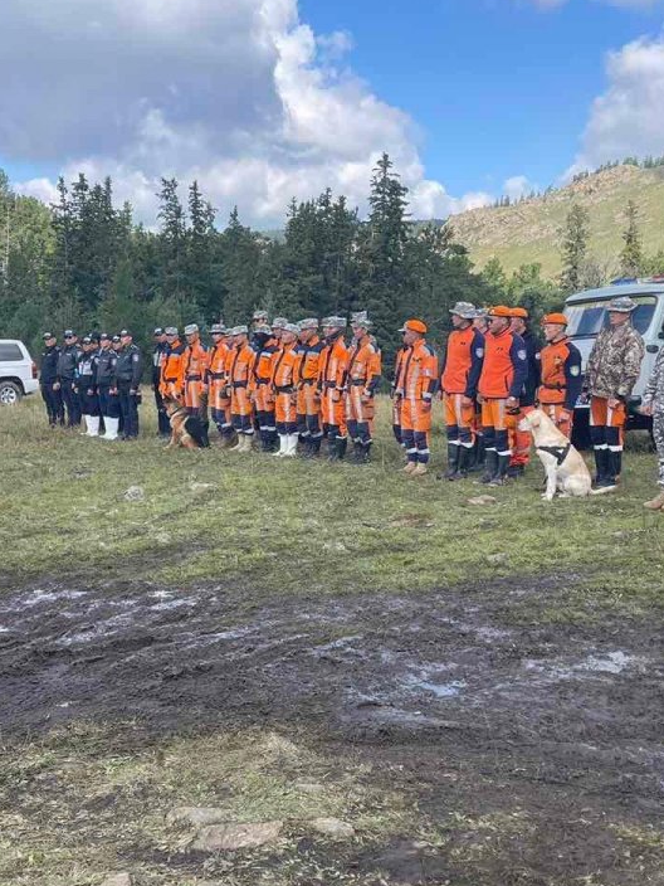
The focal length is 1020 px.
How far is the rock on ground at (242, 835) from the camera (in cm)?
325.0
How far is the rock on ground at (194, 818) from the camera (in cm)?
341.8
